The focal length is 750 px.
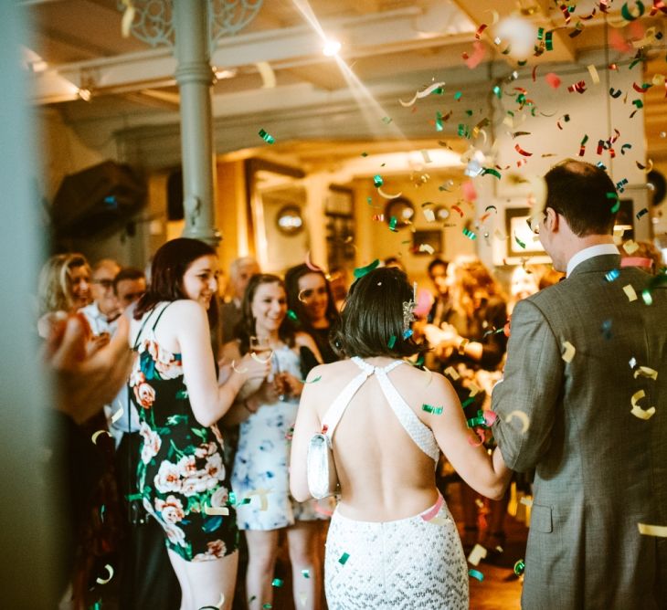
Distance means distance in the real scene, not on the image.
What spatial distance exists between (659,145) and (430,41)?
26.0ft

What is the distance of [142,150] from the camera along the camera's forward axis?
9352 millimetres

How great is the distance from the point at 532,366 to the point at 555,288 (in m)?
0.21

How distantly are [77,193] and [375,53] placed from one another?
4170 millimetres

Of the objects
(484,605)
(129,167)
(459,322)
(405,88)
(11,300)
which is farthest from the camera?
(129,167)

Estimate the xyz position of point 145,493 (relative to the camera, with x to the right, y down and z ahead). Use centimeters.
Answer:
(-67, 67, 268)

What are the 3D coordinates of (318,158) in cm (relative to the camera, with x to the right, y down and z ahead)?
(-24, -237, 1217)

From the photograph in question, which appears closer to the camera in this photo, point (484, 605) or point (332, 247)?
point (484, 605)

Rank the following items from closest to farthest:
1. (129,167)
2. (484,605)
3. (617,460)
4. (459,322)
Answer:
(617,460) < (484,605) < (459,322) < (129,167)

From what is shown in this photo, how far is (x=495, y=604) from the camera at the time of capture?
3.78m

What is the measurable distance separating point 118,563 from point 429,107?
5774mm

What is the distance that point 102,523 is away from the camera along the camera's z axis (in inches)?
124

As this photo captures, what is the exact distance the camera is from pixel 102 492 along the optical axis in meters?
3.14

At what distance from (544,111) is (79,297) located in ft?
15.3

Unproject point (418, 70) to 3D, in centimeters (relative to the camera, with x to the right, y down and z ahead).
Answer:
(87, -237, 762)

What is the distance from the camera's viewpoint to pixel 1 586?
0.71m

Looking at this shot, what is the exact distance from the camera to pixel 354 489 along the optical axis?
1.95m

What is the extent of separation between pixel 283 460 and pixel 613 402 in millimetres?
1628

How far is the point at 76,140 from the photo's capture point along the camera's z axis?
9.55 meters

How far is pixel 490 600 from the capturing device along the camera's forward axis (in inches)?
151

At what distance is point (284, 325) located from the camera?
3.33 meters

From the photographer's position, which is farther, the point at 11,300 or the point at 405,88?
the point at 405,88

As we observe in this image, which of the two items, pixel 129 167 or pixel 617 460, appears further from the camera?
pixel 129 167
